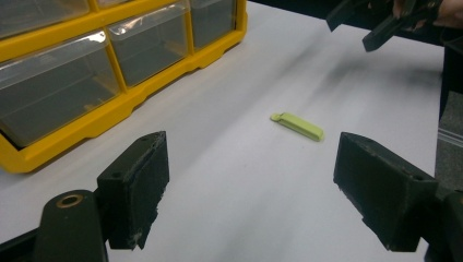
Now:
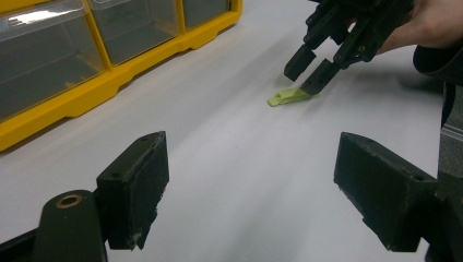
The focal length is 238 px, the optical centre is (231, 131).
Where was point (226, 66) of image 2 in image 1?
[233, 84]
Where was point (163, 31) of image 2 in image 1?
[173, 53]
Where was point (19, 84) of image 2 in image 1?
[46, 110]
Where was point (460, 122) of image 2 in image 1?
[461, 129]
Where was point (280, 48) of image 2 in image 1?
[283, 66]
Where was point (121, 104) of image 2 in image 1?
[136, 124]
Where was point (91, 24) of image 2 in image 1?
[110, 53]
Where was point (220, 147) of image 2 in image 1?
[229, 166]
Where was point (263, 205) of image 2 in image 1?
[271, 222]
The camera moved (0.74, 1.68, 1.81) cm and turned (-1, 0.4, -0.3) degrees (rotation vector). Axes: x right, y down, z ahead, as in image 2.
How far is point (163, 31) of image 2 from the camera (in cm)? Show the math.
In image 1: (173, 53)
Lens distortion: small
With the camera's turn undone = (173, 53) rotated by (1, -0.4, 0.3) degrees = (171, 48)
Disparity in y = 48 − 31 = 17 px
Pixels from centre = 48 − 131 = -83 px
Depth = (focal length × move down − pixels from centre × move ahead) / disparity = (238 × 1.68 − (-83) × 1.81) / 17 = (399.84 − (-150.23)) / 17 = 550.07 / 17 = 32.4 cm
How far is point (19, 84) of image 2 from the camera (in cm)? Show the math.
In image 1: (46, 110)
Lens distortion: small
With the camera's turn undone = (46, 110) rotated by (1, -0.4, 0.3) degrees = (43, 105)
Disparity in x = 43 − 19 = 24 px
Pixels from centre = 43 − 231 = -188 px
Depth = (focal length × move right − pixels from centre × move ahead) / disparity = (238 × 0.74 − (-188) × 1.81) / 24 = (176.12 − (-340.28)) / 24 = 516.4 / 24 = 21.5 cm
